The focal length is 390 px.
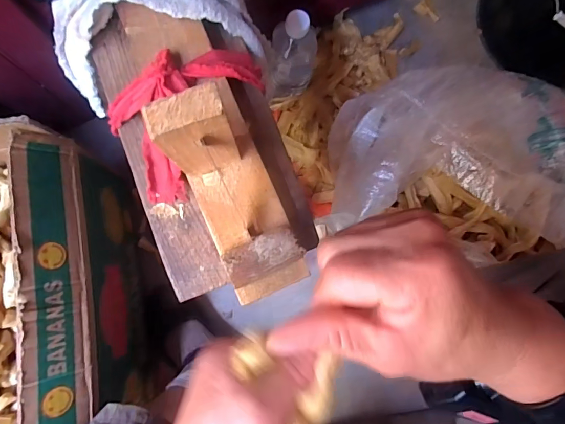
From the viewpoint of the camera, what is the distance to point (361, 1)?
673 millimetres

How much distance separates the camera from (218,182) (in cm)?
30.5

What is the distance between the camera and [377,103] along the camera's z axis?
1.503 feet

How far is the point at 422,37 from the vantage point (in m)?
0.708

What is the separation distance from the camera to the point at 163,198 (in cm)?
31.9

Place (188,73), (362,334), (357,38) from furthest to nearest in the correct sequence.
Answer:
(357,38)
(188,73)
(362,334)

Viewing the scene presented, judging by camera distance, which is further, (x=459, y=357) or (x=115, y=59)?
(x=115, y=59)

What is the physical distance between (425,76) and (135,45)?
0.326 m

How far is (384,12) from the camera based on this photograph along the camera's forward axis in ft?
2.318

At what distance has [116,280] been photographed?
20.60 inches

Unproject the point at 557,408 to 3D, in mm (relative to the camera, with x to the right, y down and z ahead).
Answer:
(139, 100, 194)

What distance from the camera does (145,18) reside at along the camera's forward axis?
0.315 meters

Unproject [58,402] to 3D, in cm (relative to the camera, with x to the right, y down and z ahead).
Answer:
(-23.2, 19.7, 41.0)

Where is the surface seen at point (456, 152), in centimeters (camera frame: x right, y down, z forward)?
(20.4, -7.0, 44.9)

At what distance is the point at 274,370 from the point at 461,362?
93 millimetres

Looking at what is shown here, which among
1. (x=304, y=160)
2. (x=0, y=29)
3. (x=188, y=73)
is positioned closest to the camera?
(x=188, y=73)

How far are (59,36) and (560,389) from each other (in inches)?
16.78

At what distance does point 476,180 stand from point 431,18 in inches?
16.67

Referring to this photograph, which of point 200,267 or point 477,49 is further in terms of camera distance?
point 477,49

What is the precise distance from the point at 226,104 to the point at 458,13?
0.620 m

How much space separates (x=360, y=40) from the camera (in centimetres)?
69.3

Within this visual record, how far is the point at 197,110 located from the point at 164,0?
0.506 feet

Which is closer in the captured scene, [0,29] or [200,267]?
[200,267]
